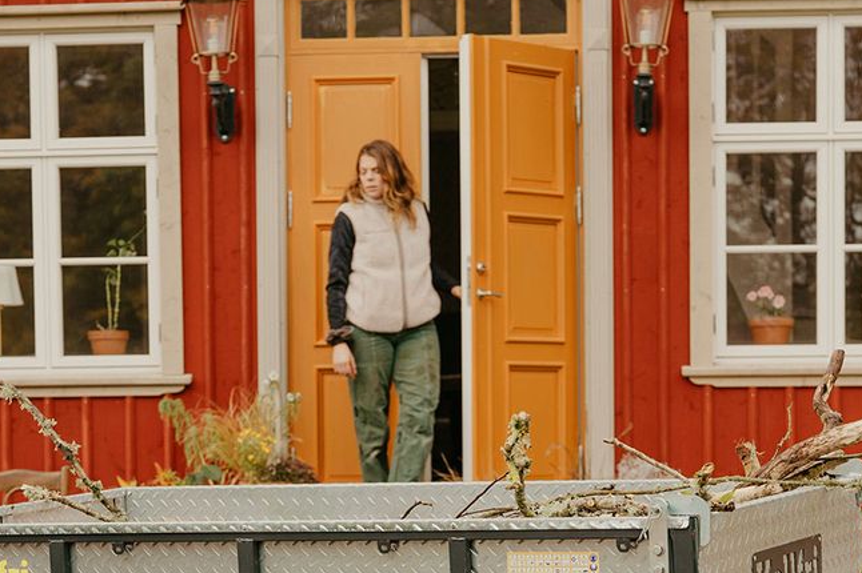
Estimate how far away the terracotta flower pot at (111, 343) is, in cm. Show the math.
Endpoints: (88, 340), (129, 340)
True size ≈ 21.3 cm
Size in the image = 129 - 88 = 41 px
Focal length ≈ 1920 px
Distance = focal length * true size / size in the image = 1920 * 21.3 / 41 = 997.5 cm
